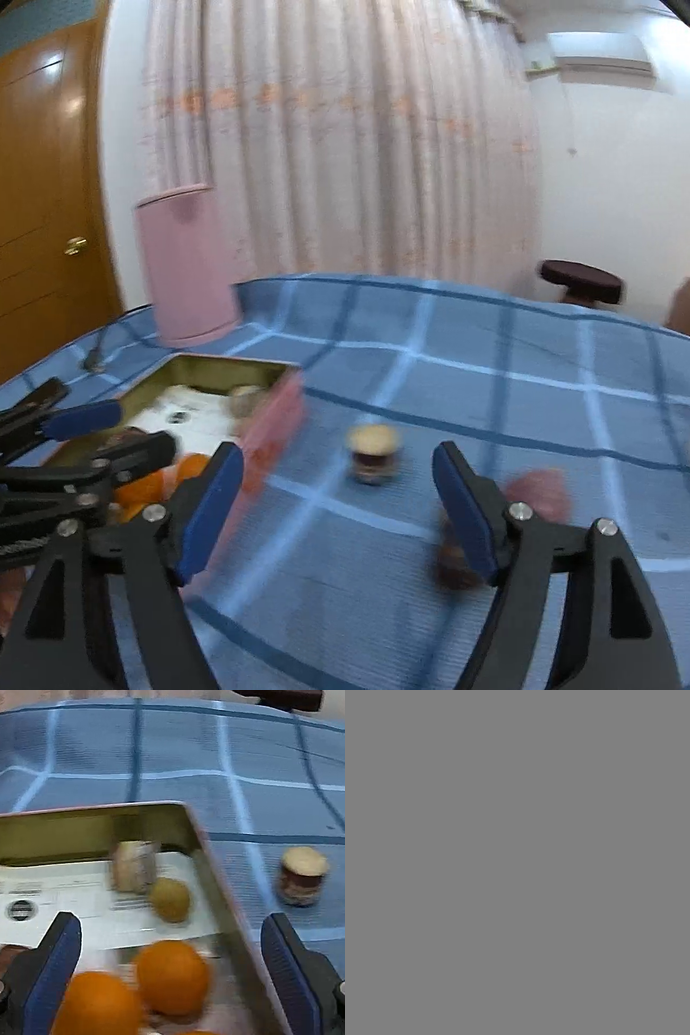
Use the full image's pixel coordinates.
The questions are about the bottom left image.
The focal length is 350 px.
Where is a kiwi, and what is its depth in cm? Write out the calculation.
Position in the image: (169, 900)
Endpoints: (164, 922), (175, 879)
Span in pixels = sqrt((175 - 164)**2 + (922 - 879)**2) = 44 px
Physical span ~ 2.7 cm
Depth = focal length * physical span / span in pixels = 350 * 2.7 / 44 = 21.5 cm
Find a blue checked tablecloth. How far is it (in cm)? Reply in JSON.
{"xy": [336, 788], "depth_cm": 37.4}
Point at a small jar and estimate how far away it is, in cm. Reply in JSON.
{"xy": [301, 874], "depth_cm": 21.3}
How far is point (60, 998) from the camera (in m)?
0.09
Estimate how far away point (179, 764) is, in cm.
38.2
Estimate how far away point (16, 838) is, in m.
0.23
